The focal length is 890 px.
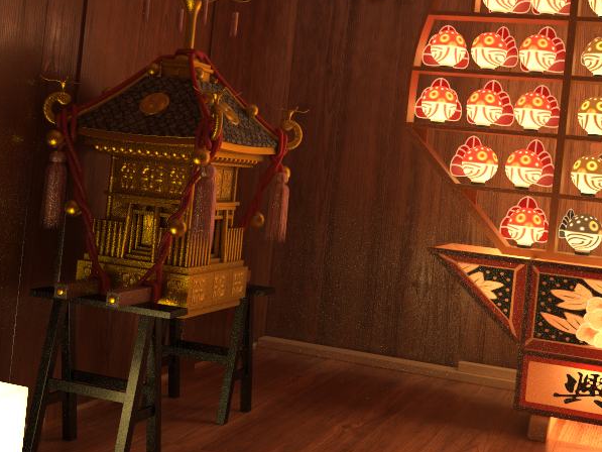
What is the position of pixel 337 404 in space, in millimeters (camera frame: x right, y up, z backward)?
(139, -663, -3384)

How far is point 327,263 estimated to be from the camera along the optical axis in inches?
168

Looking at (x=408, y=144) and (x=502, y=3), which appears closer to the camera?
(x=502, y=3)

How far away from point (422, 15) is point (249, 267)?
4.63 ft

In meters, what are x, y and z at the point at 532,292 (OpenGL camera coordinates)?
(0.83, -0.24, -3.16)

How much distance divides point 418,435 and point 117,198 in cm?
129

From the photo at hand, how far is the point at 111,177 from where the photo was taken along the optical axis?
2.76m

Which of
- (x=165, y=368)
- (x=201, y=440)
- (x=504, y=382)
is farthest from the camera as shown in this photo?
(x=504, y=382)

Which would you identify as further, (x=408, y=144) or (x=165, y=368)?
(x=408, y=144)

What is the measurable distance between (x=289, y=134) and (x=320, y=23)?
0.55 metres

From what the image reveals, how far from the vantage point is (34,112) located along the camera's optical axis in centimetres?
267

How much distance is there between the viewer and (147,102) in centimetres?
268

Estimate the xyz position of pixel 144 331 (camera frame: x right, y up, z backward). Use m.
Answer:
(-0.42, -0.29, -2.50)

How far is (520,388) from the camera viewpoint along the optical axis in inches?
125

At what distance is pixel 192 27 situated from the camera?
9.17 feet

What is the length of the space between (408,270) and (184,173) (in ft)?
5.60

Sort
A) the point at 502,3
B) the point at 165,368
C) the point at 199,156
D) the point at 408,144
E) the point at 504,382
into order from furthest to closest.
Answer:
the point at 408,144
the point at 504,382
the point at 165,368
the point at 502,3
the point at 199,156

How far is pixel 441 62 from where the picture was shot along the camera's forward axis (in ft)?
11.2

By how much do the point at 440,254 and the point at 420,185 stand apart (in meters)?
0.85

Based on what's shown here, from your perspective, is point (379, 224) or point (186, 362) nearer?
point (186, 362)

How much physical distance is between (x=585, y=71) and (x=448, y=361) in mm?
1437

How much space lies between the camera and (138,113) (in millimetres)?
2662

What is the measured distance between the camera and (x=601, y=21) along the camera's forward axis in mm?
3153
